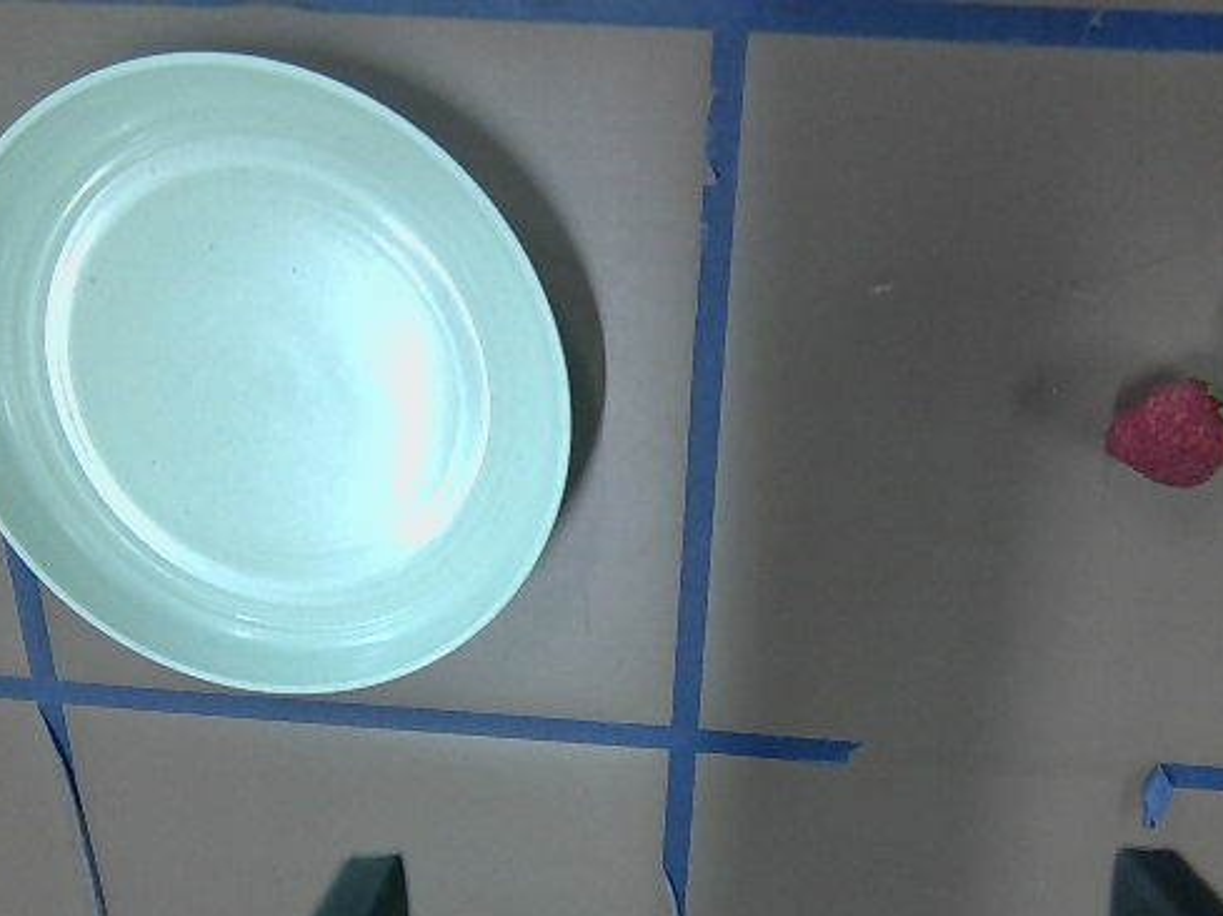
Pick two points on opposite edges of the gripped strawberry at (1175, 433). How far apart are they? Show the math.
Physical span ≈ 3.1 cm
Opposite edges: (1149, 476), (1207, 382)
Span in the image = sqrt((1207 - 1149)^2 + (476 - 382)^2) = 110 px
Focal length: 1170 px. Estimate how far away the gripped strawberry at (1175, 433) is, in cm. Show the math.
Depth = focal length * physical span / span in the image = 1170 * 3.1 / 110 = 33.0 cm
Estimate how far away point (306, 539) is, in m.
0.39
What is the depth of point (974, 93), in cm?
32.8
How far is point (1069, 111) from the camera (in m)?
0.33
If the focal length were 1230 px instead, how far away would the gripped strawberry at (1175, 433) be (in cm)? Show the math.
Depth = focal length * physical span / span in the image = 1230 * 3.1 / 110 = 34.7 cm
